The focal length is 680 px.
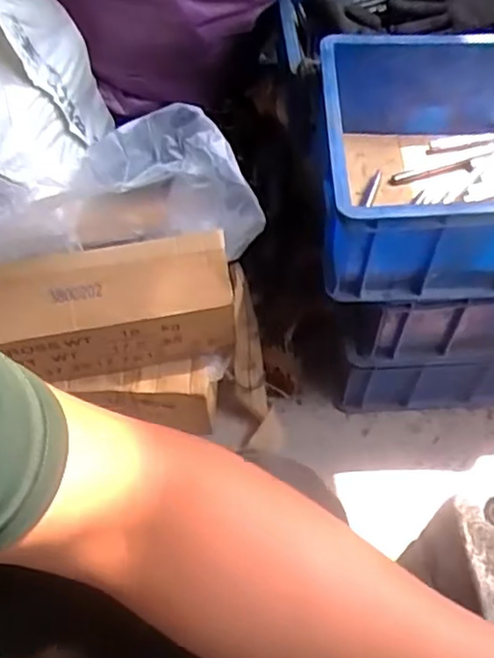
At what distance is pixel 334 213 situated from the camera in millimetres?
683

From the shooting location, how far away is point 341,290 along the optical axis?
0.762m

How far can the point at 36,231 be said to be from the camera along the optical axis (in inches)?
30.97

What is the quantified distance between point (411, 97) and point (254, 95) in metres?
0.288

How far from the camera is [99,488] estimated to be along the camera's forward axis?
338mm

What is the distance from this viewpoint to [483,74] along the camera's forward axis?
0.860 meters

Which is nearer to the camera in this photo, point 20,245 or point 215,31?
point 20,245

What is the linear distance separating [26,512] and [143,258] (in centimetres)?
53.2

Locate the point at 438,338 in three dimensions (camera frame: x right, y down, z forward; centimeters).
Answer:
(24.3, 1.2, 87.0)

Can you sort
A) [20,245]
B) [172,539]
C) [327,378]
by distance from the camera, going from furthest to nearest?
[327,378] > [20,245] > [172,539]

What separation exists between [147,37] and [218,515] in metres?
0.776

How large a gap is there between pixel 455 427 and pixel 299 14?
647 mm

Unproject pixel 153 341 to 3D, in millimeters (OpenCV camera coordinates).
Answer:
(-121, 17, 881)

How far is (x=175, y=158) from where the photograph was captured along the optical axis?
773mm

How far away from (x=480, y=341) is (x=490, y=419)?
15.4 cm

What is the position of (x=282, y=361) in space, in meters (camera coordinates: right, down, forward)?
(0.051, 0.047, 0.962)

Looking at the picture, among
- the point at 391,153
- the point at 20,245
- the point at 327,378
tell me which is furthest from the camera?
the point at 327,378

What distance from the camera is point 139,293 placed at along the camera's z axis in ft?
2.703

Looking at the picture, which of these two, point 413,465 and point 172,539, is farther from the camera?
point 413,465

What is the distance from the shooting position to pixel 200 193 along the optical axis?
82.2cm

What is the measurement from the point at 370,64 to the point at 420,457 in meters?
0.526

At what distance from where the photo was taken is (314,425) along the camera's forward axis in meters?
0.996

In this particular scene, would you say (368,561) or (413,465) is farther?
(413,465)
